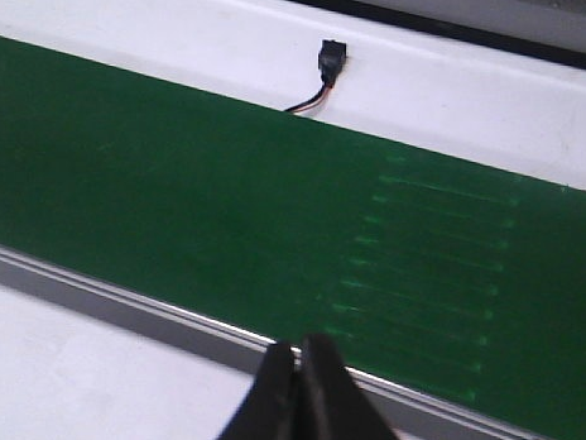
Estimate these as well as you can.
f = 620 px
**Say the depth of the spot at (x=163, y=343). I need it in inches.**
15.5 inches.

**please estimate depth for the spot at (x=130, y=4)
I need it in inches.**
Close to 22.1 inches.

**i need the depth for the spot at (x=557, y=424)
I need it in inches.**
About 11.5 inches.

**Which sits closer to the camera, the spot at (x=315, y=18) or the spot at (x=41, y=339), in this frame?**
the spot at (x=41, y=339)

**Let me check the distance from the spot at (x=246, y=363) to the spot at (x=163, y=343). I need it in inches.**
Roughly 2.5 inches.

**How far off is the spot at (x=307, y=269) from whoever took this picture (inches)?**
13.4 inches or so.

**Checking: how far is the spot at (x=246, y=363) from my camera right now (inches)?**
It's 14.3 inches away.

